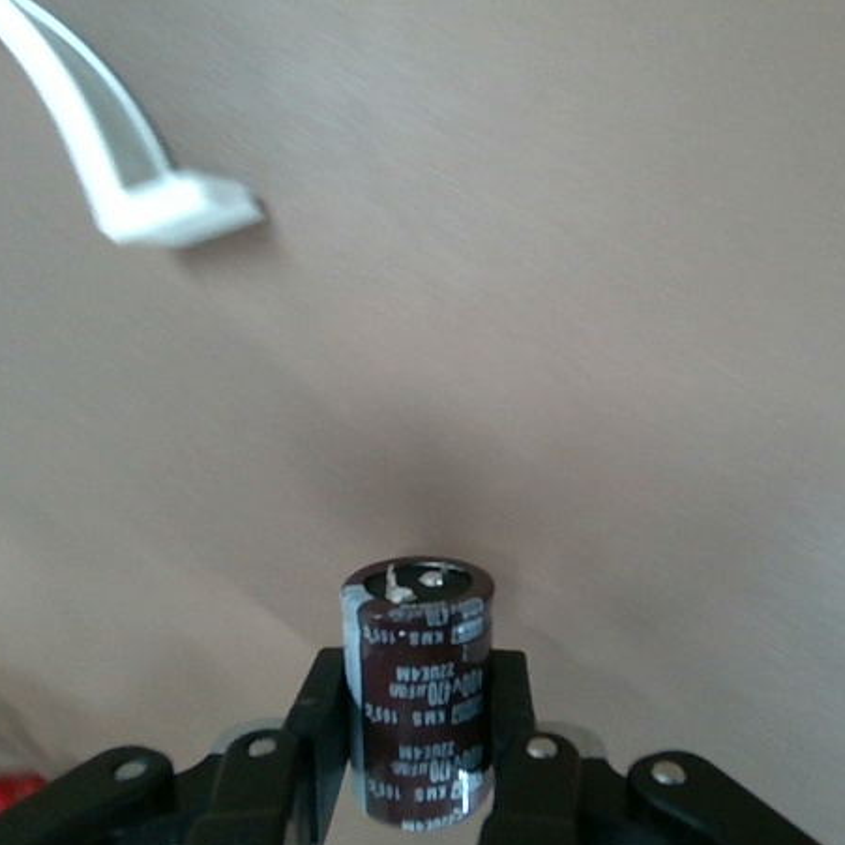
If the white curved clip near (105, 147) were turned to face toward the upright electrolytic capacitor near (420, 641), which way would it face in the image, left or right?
right
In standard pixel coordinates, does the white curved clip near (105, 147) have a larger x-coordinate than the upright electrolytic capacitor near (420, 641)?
no
